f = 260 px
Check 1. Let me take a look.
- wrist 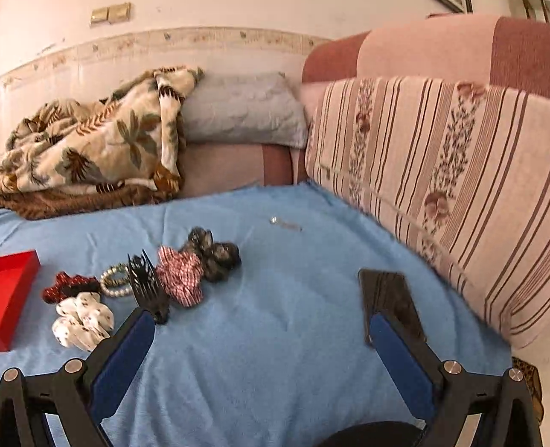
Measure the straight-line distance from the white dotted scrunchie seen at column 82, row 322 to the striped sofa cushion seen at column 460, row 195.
53.7cm.

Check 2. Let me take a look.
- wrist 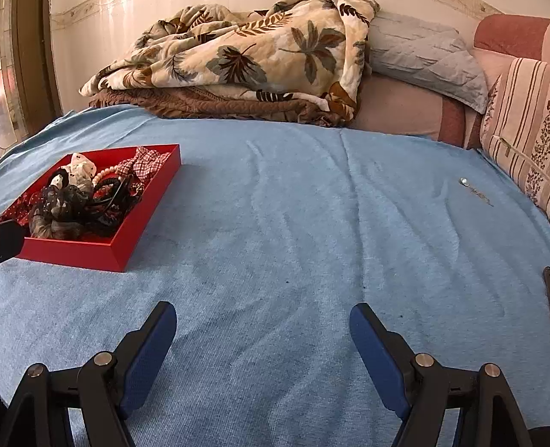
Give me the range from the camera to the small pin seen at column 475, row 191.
38.5cm.

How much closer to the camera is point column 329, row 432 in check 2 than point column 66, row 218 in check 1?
43.1cm.

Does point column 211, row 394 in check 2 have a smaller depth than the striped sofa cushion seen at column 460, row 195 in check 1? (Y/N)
Y.

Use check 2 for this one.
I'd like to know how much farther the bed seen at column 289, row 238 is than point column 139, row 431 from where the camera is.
16.1cm.

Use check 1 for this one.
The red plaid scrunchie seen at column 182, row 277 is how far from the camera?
32.4cm.

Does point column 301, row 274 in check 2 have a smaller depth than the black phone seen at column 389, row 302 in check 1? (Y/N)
Y.

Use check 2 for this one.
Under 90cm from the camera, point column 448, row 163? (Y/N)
Y.

